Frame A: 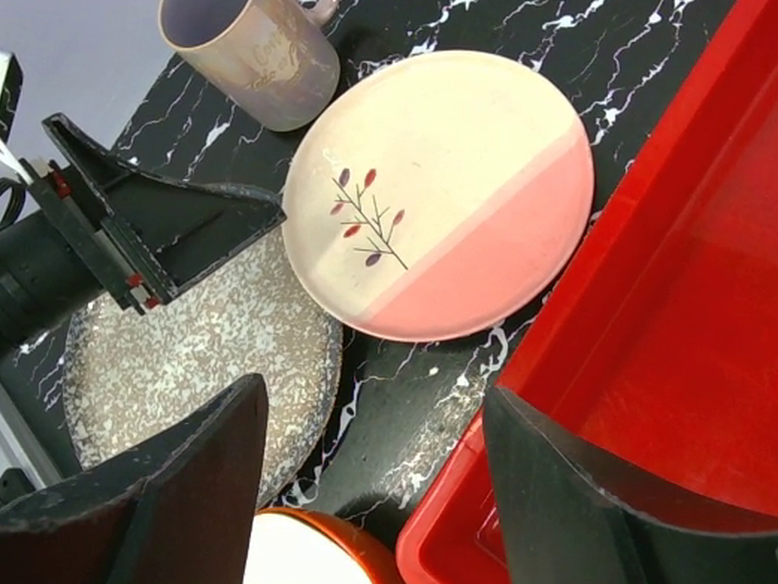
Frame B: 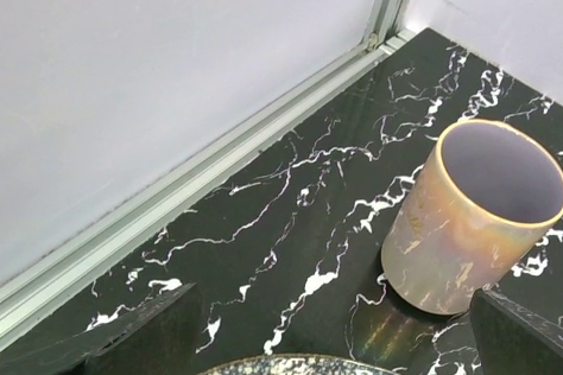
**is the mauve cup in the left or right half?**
right

